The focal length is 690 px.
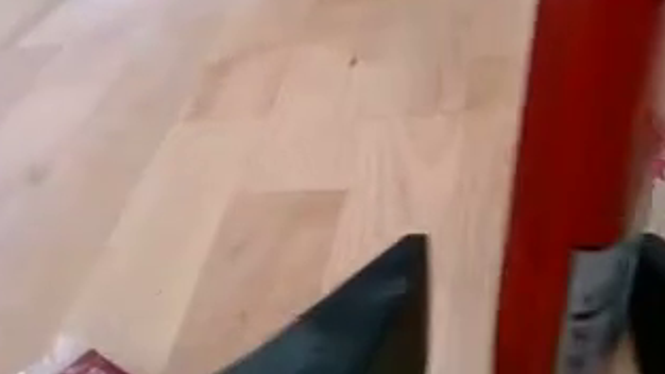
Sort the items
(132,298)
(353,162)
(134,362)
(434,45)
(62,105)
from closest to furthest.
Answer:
(134,362) < (132,298) < (353,162) < (434,45) < (62,105)

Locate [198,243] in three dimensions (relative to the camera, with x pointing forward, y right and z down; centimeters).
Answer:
(28.0, -4.9, 2.1)

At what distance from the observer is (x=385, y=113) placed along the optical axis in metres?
0.312

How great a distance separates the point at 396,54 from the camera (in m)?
0.345

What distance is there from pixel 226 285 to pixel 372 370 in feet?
0.643

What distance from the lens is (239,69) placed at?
365 millimetres

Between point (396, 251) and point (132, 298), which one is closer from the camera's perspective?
point (396, 251)

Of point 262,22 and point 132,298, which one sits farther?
point 262,22

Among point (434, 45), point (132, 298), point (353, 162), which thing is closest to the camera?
point (132, 298)

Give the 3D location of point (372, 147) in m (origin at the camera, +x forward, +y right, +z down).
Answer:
(0.298, 0.018, -0.017)

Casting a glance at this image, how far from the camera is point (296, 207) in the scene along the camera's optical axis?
0.921 ft

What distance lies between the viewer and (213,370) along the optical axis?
0.235 m

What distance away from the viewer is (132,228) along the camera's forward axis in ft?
0.968

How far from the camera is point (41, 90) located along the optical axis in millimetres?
391

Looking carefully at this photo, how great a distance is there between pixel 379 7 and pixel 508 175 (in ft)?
0.516

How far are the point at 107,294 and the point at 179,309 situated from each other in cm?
3.1

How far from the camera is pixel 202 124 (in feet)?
1.105

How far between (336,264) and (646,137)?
196mm

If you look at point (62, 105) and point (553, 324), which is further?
point (62, 105)

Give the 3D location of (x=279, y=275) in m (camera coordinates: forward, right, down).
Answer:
(0.258, -0.018, 0.031)

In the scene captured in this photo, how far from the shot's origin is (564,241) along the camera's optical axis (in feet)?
0.215

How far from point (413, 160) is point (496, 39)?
94mm

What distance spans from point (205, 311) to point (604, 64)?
0.215 meters
